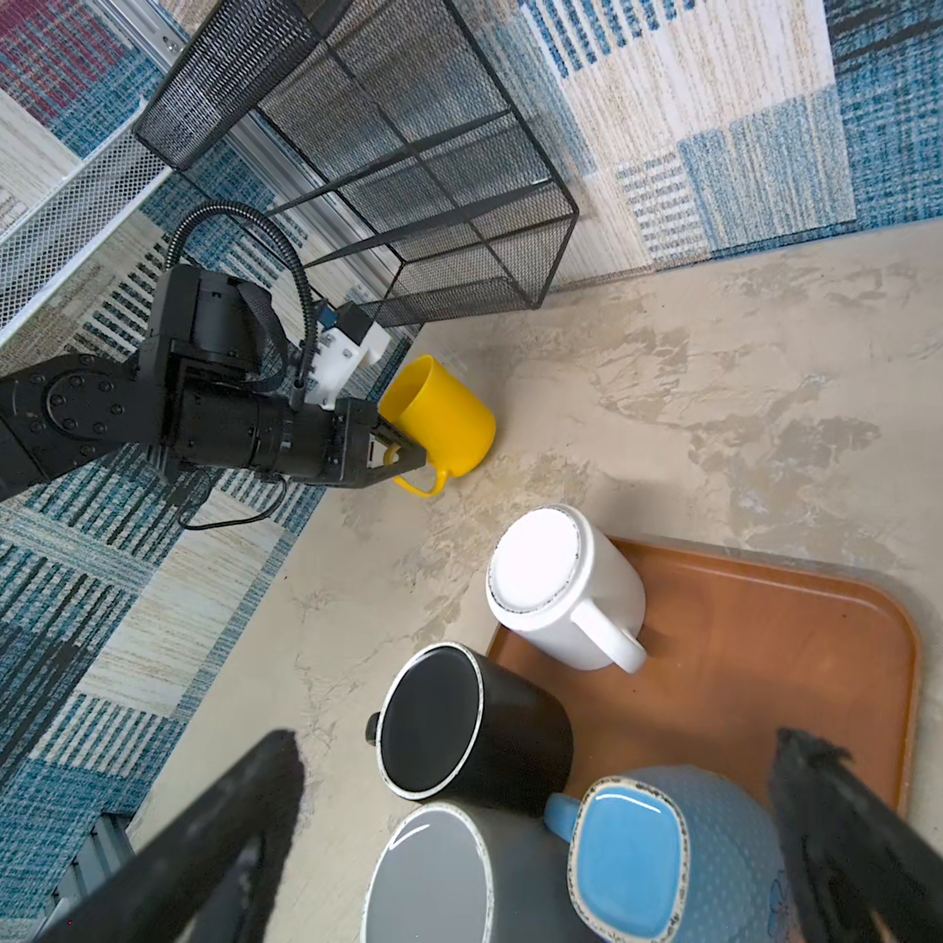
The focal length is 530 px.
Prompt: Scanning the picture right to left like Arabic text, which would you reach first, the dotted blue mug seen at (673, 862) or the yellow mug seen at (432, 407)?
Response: the dotted blue mug

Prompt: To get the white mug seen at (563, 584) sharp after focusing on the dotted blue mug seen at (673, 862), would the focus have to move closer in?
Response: no

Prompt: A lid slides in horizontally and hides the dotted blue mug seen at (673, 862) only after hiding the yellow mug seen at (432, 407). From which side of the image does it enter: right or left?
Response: left

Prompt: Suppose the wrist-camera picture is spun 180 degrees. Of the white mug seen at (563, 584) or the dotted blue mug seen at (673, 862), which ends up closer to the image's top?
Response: the dotted blue mug

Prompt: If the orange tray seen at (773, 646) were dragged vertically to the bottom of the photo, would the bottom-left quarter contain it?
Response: no

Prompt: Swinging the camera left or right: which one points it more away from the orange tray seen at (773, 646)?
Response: left

